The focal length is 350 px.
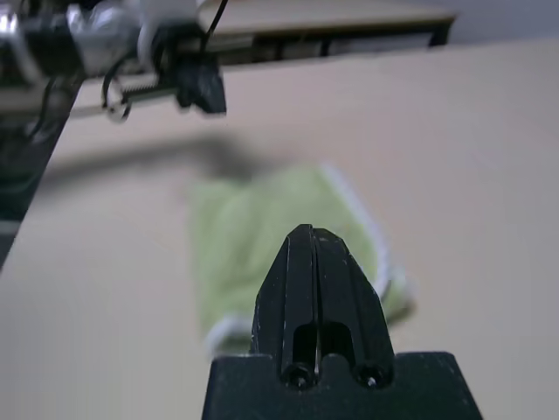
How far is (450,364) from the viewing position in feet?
0.202

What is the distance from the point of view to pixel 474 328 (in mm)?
187

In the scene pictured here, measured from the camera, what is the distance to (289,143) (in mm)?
361

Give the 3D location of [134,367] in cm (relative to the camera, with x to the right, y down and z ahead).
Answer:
(-7.4, 8.1, 17.8)

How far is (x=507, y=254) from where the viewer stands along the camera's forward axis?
0.231m

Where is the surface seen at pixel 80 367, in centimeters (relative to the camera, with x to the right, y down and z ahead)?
(-10.3, 8.1, 17.9)

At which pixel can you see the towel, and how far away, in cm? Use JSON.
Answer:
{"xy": [263, 237], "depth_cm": 24.1}

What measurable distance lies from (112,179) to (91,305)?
0.148 meters

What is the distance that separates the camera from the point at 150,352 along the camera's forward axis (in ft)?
0.606

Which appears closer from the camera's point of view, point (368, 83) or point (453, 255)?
point (453, 255)

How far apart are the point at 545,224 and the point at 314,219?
0.564 feet

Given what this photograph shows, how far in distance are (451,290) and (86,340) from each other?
215 millimetres

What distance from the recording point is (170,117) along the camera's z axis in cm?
42.9

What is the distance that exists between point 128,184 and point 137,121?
0.144 meters

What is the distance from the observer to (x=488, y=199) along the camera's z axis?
278 millimetres

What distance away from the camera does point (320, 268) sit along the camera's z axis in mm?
93

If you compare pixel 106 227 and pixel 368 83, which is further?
pixel 368 83

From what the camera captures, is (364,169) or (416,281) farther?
(364,169)
